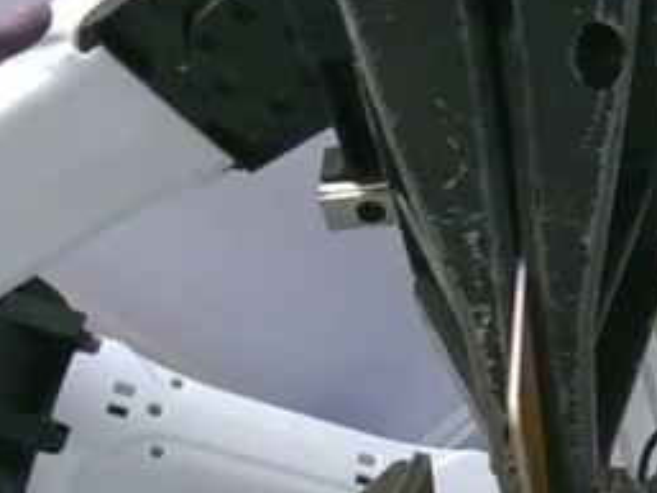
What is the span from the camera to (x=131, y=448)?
1.481ft

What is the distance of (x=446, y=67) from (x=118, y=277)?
65.8 centimetres

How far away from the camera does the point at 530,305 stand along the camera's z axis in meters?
0.165

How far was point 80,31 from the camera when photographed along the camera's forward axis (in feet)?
0.980

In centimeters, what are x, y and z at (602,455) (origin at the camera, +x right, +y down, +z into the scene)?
(4.6, 3.5, 17.9)

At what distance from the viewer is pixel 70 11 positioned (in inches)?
12.50

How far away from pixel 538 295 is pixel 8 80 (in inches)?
8.19

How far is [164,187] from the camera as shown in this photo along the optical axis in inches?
13.24

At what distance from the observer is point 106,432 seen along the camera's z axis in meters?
0.451

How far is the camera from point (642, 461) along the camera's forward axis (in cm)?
64.4

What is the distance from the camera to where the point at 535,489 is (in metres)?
0.160

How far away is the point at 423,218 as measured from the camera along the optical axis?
0.554 feet

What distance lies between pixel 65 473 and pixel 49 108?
17.9 centimetres

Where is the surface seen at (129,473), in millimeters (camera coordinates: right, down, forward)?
(-76, 90, 452)

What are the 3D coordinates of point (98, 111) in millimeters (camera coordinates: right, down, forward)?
(-59, -35, 319)
